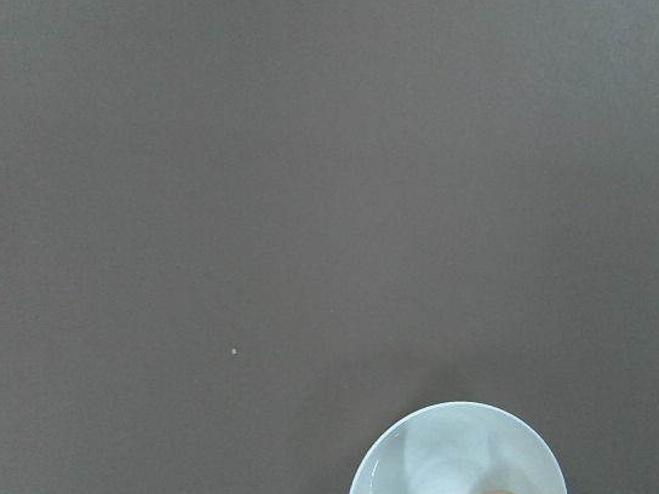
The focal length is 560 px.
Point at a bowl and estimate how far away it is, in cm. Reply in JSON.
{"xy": [453, 452], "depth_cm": 34.0}
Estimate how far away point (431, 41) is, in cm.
35.6
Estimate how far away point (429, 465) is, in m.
0.34
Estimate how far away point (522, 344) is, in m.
0.35
